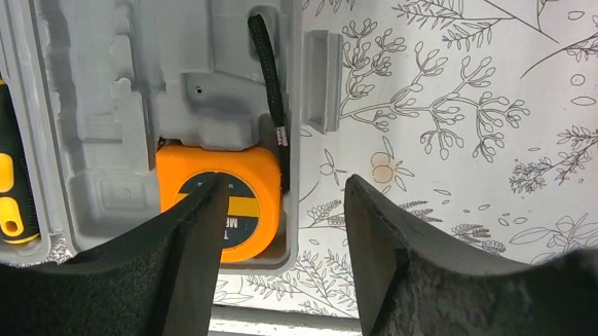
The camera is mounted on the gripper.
For a person facing the camera, which one is on their right, the screwdriver at pixel (6,182) or the tape measure at pixel (184,166)?
=> the screwdriver
Suppose a camera move to centre the tape measure at pixel (184,166) is too small. Which side of centre will the tape measure at pixel (184,166) still be on, left or right?
=> left
